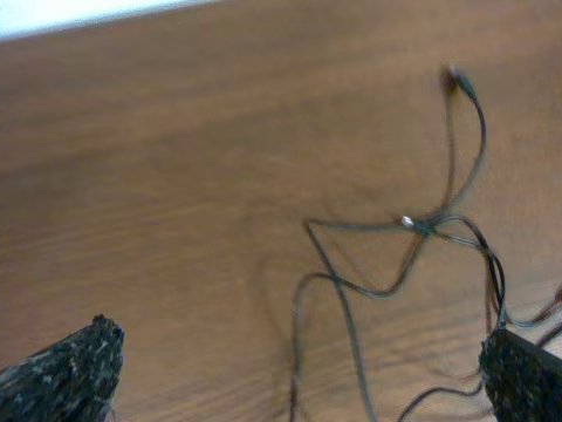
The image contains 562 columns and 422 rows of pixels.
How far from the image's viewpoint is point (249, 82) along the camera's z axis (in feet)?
1.289

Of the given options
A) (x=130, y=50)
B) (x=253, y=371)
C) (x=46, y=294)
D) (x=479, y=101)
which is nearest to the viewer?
(x=253, y=371)

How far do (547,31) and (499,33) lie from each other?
57 mm

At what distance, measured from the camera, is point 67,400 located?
0.256 ft

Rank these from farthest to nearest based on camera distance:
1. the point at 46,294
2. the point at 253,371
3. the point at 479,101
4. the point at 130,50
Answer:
the point at 130,50 > the point at 479,101 > the point at 46,294 > the point at 253,371

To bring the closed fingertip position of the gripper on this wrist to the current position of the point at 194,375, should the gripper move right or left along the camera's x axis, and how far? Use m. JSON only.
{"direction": "left", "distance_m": 0.077}

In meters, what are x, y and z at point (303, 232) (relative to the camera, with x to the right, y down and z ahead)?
(0.021, 0.020, 0.348)

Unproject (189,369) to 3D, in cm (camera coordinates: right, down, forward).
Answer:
(-7.5, 13.1, 32.0)

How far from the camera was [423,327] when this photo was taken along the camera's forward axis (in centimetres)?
32.2

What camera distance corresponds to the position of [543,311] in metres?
0.322

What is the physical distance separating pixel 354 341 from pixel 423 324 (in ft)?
0.206

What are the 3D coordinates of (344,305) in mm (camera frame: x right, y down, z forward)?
(56, 82, 330)

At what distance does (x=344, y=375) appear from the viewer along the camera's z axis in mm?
314

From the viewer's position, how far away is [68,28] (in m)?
0.417

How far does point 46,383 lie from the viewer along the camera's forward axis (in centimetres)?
7.1

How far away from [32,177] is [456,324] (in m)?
0.409

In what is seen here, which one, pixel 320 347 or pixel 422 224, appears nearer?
pixel 320 347

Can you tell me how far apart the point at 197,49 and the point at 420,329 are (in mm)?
353

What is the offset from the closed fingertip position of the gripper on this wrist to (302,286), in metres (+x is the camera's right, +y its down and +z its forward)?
(0.013, 0.033, 0.240)

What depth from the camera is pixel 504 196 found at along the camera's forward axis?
1.154 ft

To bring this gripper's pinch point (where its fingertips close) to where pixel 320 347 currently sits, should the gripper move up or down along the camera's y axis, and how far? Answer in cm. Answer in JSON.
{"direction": "down", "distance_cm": 8.2}

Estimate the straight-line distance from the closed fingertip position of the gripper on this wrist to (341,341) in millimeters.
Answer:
244

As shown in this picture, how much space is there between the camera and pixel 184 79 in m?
0.396

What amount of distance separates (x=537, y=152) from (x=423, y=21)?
7.41 inches

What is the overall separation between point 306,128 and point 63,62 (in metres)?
0.258

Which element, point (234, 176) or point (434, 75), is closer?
point (234, 176)

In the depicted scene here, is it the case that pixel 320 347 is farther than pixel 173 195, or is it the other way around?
pixel 173 195
